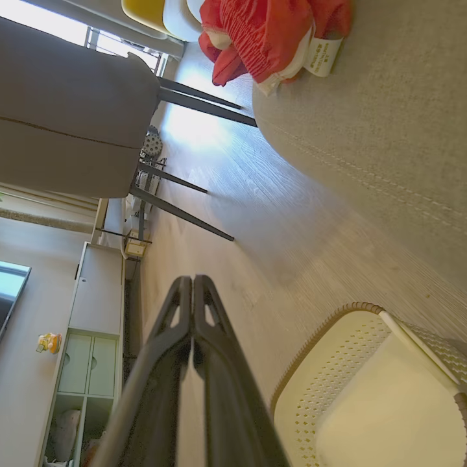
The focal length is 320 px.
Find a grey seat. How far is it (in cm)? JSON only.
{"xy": [45, 102], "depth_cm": 78.9}
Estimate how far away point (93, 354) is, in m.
1.829
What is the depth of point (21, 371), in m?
1.951
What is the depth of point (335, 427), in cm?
47.2
